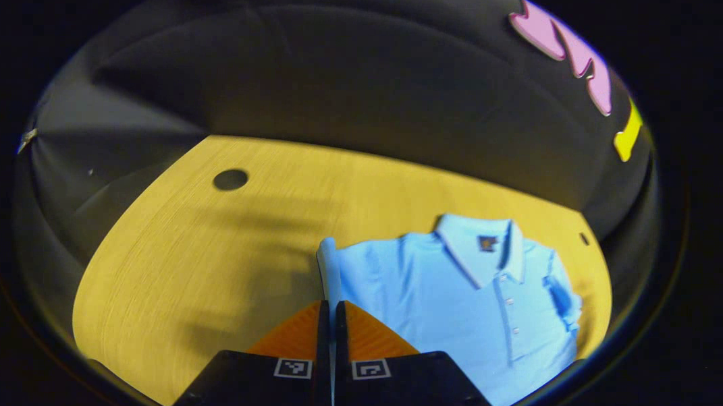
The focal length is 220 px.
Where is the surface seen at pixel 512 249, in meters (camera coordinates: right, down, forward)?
(0.228, 0.075, 0.262)

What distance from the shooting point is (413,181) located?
369mm

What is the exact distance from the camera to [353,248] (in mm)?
227

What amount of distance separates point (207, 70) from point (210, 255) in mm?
291

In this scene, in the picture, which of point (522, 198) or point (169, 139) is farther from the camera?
point (522, 198)

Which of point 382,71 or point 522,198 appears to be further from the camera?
point 522,198

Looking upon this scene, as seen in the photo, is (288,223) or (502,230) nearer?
(288,223)

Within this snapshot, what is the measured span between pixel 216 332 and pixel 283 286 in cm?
8.9

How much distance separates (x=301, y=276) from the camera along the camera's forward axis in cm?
19.8

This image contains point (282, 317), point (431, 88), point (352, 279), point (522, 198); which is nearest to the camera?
point (282, 317)

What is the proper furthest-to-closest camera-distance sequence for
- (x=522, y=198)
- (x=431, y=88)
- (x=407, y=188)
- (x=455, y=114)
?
(x=522, y=198), (x=407, y=188), (x=455, y=114), (x=431, y=88)

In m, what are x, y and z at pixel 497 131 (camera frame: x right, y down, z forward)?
(0.227, -0.132, 0.288)

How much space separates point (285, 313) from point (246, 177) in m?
0.226

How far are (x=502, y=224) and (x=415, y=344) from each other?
10.25 inches

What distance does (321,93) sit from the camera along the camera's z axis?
0.260m

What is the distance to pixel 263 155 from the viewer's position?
33.8cm

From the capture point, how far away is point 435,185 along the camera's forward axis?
37.6cm

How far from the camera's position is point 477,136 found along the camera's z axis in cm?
30.8

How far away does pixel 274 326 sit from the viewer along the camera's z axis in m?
0.151

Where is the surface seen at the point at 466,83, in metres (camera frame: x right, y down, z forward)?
(0.141, -0.175, 0.219)

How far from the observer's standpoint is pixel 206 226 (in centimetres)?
21.2

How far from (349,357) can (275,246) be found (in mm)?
172

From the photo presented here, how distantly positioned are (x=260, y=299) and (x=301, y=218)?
0.120 metres
